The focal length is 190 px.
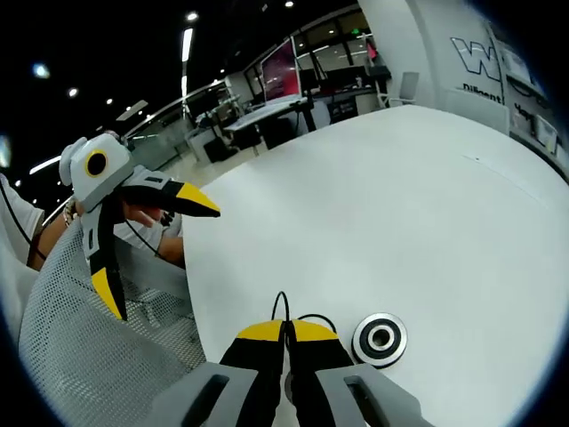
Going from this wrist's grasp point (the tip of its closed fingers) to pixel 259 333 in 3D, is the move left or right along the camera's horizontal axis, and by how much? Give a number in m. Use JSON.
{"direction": "left", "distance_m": 0.018}

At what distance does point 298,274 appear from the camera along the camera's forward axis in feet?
0.625

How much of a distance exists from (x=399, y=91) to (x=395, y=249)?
2.312 meters

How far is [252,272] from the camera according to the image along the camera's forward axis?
0.209 metres

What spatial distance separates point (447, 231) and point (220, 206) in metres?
0.376

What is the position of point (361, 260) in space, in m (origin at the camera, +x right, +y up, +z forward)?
(0.076, -0.034, 0.180)

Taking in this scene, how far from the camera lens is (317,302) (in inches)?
6.34

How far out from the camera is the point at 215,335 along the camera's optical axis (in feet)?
0.520

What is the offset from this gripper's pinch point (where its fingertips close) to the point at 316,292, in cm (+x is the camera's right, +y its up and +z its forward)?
(2.4, 0.0, 4.4)

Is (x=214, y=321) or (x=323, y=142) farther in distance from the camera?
(x=323, y=142)

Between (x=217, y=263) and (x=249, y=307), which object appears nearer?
(x=249, y=307)

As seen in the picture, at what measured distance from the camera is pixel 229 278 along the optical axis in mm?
211

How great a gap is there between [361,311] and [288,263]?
0.310 ft

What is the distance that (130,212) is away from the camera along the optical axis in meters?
0.174

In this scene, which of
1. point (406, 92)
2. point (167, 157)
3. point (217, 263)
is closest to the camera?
point (217, 263)

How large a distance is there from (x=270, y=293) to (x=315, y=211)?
0.129 meters

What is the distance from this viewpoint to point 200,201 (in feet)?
0.519

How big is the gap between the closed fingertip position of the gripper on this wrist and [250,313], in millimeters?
65

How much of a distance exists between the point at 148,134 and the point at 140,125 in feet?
1.258

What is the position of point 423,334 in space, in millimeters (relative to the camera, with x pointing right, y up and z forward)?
(112, -88, 104)

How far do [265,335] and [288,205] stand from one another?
0.222 meters

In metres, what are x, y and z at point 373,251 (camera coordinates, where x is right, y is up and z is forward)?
(0.092, -0.026, 0.182)

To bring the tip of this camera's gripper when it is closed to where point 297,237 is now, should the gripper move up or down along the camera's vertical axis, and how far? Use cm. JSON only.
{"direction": "up", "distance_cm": 4.9}

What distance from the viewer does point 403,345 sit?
9.4 centimetres

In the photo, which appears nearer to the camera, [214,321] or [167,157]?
[214,321]

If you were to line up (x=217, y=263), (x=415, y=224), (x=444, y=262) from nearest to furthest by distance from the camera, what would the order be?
(x=444, y=262)
(x=415, y=224)
(x=217, y=263)

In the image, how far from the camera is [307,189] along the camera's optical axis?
0.996ft
